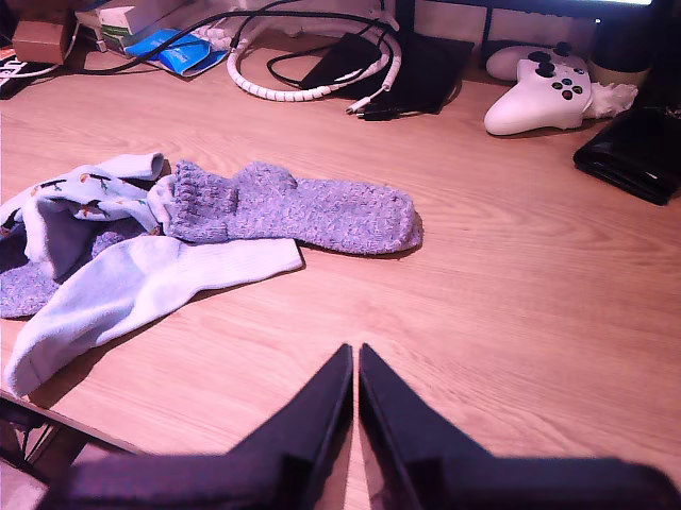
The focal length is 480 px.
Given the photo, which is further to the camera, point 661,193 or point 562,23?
point 562,23

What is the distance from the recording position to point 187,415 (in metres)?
0.319

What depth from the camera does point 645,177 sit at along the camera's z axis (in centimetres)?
43.2

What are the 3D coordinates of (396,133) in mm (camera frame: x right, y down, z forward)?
(54, -137, 531)

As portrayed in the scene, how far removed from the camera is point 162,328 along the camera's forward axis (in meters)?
0.368

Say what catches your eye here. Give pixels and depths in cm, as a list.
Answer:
- white game controller (537, 95): 48.9 cm

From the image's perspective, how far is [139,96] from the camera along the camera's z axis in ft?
2.014

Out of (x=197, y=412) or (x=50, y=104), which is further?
(x=50, y=104)

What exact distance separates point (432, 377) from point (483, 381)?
0.111 ft

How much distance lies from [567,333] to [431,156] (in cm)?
23.0

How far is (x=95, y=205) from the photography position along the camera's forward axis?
0.389 meters

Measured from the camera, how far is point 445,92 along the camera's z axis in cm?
56.7

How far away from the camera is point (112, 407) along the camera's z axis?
1.070ft

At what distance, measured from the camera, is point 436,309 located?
0.367 m

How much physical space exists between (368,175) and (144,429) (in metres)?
0.299

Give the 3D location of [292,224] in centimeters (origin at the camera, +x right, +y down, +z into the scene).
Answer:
(-4.8, -2.8, 41.3)

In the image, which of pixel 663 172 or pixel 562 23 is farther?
pixel 562 23

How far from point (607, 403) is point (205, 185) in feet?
1.160
